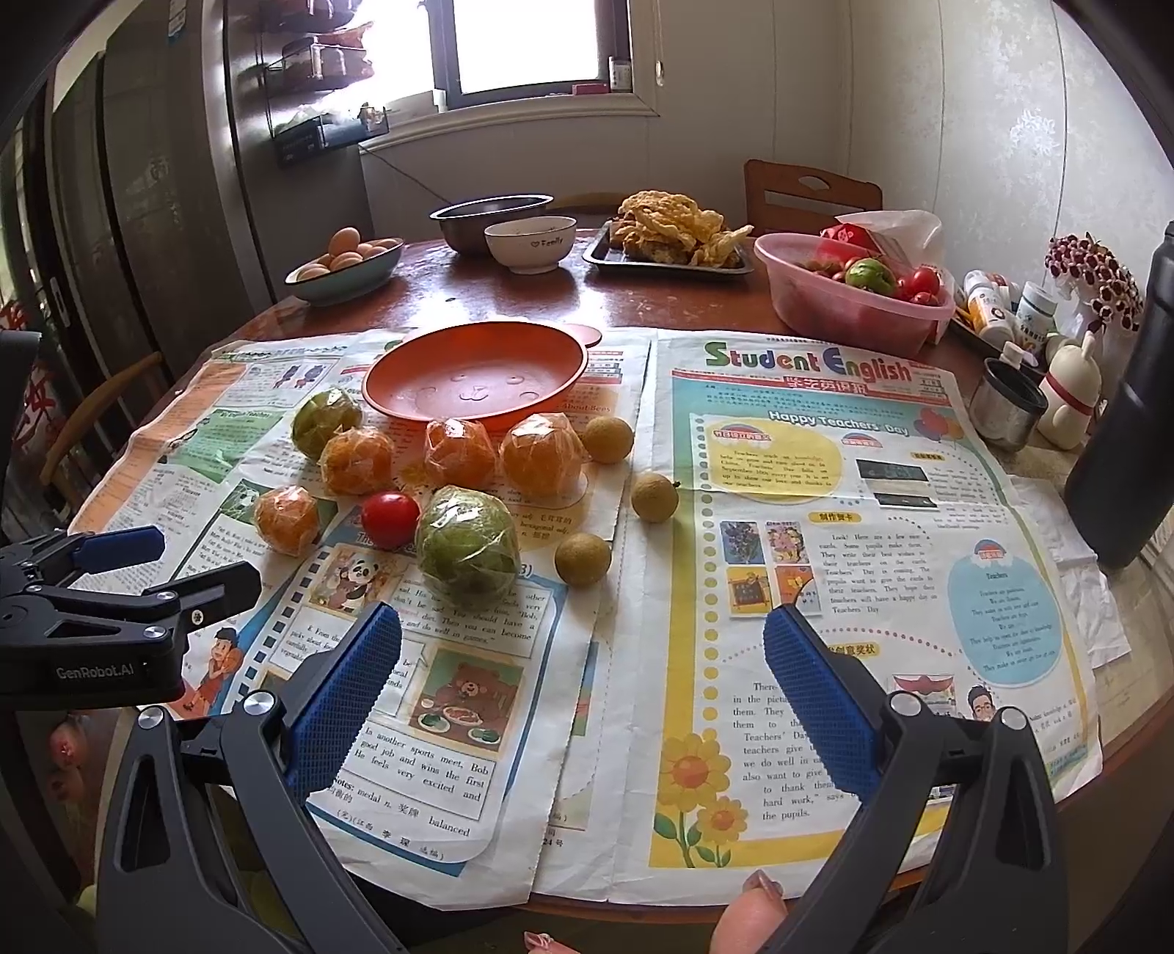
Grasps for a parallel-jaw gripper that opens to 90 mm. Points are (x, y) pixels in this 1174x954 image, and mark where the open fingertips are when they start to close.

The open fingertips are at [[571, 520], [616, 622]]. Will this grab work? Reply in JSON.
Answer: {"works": true}

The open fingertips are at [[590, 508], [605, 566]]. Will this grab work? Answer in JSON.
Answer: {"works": false, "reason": "finger_hits_object"}

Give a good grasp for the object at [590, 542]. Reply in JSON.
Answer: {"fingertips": [[576, 520], [593, 625]]}

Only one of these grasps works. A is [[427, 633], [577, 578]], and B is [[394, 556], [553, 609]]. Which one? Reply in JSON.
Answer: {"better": "B", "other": "slips"}

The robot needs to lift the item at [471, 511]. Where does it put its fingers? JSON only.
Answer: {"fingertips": [[404, 587], [542, 537]]}

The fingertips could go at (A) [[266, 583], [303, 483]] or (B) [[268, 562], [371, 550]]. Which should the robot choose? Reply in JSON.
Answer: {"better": "A", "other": "slips"}

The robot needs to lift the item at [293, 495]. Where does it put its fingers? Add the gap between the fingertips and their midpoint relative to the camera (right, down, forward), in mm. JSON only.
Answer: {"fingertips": [[248, 539], [338, 527]], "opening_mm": 66, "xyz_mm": [-162, 27, 212]}

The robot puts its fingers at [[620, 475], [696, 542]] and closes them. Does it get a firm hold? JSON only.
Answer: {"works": true}

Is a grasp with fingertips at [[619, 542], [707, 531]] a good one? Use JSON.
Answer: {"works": false, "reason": "misses"}

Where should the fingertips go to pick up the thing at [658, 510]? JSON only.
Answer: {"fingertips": [[610, 484], [701, 533]]}

